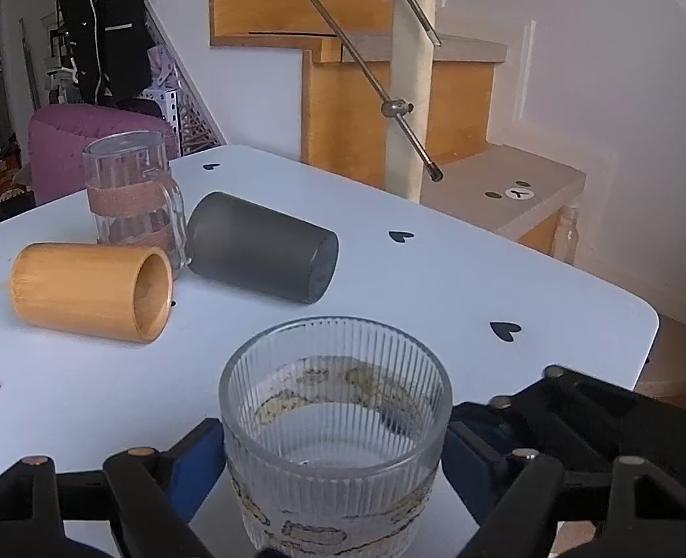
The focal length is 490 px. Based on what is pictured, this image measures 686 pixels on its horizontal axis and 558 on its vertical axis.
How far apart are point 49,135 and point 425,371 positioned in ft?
4.429

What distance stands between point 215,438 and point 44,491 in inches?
2.28

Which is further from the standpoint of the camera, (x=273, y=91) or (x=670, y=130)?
(x=670, y=130)

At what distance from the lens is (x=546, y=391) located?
17.4 centimetres

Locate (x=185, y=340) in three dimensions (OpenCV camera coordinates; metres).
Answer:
(-0.122, 0.047, 0.360)

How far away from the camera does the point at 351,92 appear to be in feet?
2.320

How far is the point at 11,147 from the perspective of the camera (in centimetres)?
232.9

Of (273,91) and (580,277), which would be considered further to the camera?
(273,91)

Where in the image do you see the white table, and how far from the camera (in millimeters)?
(564,296), 434 millimeters

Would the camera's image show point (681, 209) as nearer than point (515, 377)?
No

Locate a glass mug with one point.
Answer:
[131, 195]

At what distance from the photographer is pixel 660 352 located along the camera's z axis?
2.754 feet

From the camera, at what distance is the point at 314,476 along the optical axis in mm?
107

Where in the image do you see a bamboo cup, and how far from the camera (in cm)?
(95, 290), 31.8 cm

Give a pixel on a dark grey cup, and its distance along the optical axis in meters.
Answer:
(264, 248), 0.380 meters

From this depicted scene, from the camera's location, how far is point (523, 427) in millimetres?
165

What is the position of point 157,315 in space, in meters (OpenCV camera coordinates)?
(-0.149, 0.028, 0.370)

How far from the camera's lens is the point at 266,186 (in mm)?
643

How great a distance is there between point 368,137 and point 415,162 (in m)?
0.163

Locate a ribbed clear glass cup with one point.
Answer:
(336, 446)

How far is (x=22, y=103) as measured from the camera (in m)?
2.217

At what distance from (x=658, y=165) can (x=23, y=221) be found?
116.0 cm
